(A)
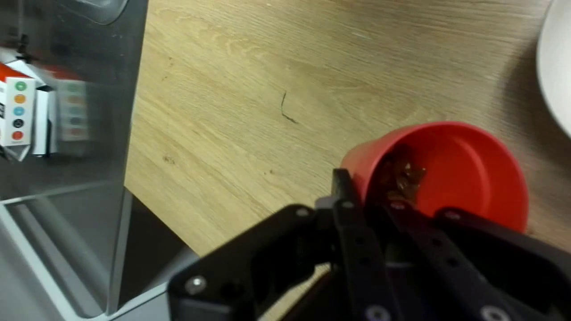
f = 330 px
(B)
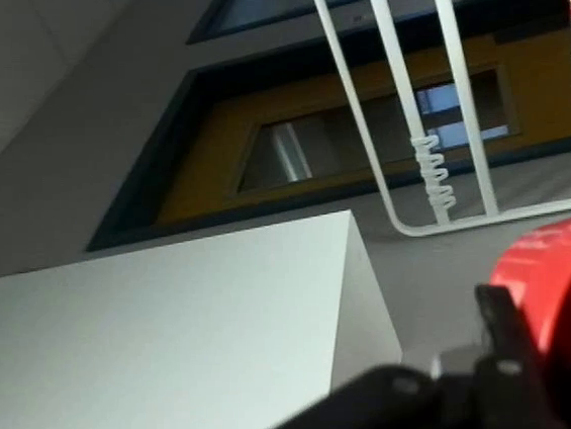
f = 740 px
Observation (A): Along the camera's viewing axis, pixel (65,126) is 763 mm out.
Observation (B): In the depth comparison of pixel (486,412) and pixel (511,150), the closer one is pixel (486,412).
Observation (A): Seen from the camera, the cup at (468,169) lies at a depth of 180 mm.
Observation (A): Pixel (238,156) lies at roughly 426 mm from the camera.
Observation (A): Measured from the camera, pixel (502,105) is 251 mm away.
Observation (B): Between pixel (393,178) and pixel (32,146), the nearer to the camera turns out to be pixel (393,178).
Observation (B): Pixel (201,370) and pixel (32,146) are 2146 mm apart.
